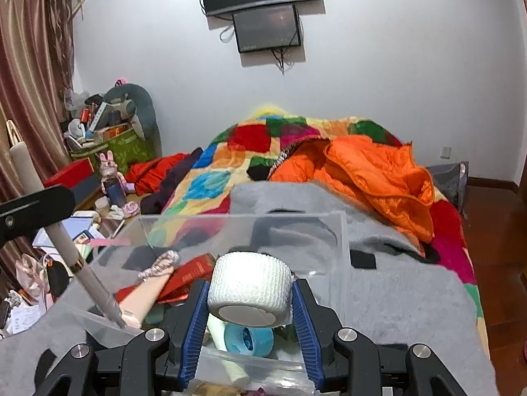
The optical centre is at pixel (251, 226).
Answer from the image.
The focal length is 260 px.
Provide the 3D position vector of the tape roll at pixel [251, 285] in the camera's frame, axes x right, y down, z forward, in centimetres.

(0.1, 2.6, 10.3)

